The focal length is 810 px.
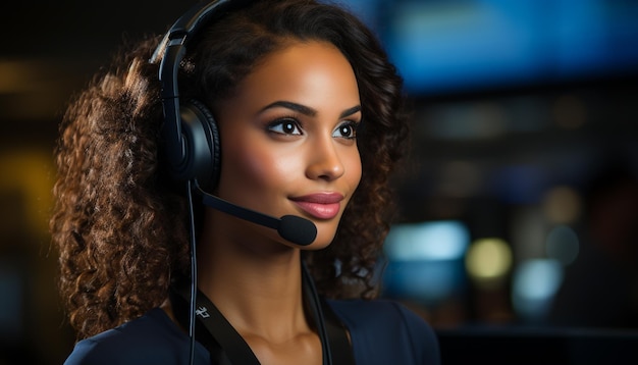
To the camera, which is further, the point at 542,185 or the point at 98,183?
the point at 542,185

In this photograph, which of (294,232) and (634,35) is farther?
(634,35)

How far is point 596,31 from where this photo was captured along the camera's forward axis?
10.7ft

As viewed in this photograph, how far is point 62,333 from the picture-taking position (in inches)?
143

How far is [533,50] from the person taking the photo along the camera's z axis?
333 centimetres

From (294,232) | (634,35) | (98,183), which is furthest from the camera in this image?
(634,35)

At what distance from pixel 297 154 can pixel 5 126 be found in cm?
284

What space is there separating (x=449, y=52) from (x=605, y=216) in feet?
3.12

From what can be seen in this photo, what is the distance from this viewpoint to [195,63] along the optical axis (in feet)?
4.22

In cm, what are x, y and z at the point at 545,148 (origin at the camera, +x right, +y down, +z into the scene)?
(99, -15, 354)

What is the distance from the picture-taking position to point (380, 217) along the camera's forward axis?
5.14ft

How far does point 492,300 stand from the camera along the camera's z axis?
357 centimetres

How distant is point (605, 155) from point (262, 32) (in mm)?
2537

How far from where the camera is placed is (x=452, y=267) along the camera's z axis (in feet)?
12.1

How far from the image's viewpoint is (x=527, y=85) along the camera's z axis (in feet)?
11.3

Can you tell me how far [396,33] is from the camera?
3.47m

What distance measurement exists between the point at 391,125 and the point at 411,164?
9.1 inches

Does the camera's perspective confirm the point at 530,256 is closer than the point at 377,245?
No

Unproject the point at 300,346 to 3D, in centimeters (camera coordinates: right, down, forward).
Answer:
(-3, 27, 132)

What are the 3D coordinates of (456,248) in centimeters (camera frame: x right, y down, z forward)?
(63, 30, 371)

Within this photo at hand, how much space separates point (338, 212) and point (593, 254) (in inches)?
78.5

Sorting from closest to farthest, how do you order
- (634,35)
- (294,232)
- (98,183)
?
(294,232) < (98,183) < (634,35)

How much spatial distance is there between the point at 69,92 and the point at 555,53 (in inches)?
83.2
